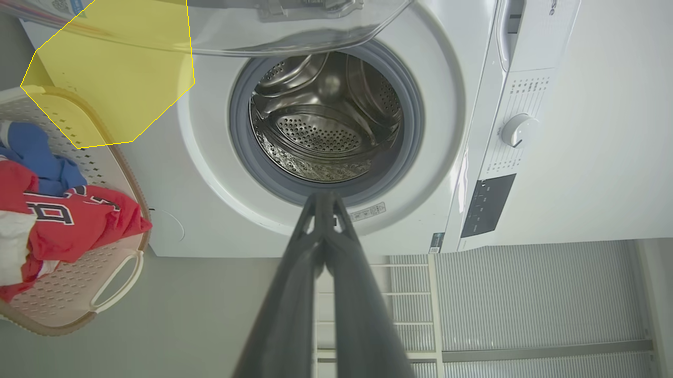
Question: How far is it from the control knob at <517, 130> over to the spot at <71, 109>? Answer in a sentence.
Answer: The Euclidean distance from the control knob at <517, 130> to the spot at <71, 109> measures 698 mm.

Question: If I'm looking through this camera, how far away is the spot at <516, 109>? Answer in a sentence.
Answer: From the viewpoint of this photo, the spot at <516, 109> is 430 mm away.

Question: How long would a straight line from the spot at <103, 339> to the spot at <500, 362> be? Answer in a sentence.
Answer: A string stretched from the spot at <103, 339> to the spot at <500, 362> would measure 1861 mm.

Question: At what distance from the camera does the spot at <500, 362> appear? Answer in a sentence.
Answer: Relative to the camera, the spot at <500, 362> sits at a depth of 1453 mm.

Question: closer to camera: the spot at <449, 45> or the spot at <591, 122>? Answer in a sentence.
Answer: Of the two, the spot at <449, 45> and the spot at <591, 122>, the one nearest the camera is the spot at <449, 45>.

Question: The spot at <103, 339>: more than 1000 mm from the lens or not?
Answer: no

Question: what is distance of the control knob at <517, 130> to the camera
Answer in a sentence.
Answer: The camera sees the control knob at <517, 130> at a depth of 433 mm.

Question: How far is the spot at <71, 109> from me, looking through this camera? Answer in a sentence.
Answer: From the viewpoint of this photo, the spot at <71, 109> is 361 mm away.

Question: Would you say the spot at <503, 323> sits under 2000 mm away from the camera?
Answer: yes

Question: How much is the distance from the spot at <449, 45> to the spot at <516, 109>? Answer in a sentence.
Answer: The real-world distance between the spot at <449, 45> and the spot at <516, 109> is approximately 168 mm.

